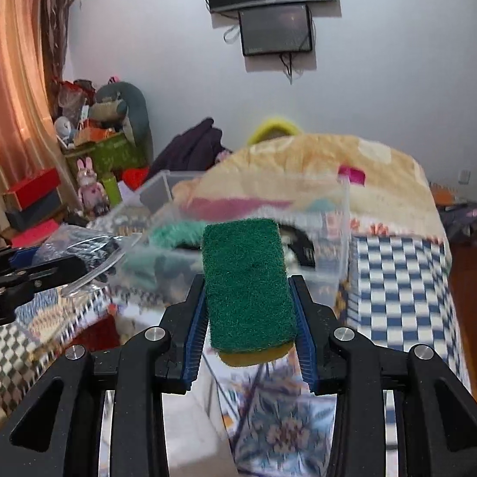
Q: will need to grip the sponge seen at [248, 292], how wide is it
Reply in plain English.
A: 3.2 cm
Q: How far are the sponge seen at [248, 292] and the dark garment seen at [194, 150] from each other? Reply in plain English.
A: approx 95.4 cm
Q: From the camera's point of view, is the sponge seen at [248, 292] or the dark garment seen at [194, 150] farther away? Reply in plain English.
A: I think the dark garment.
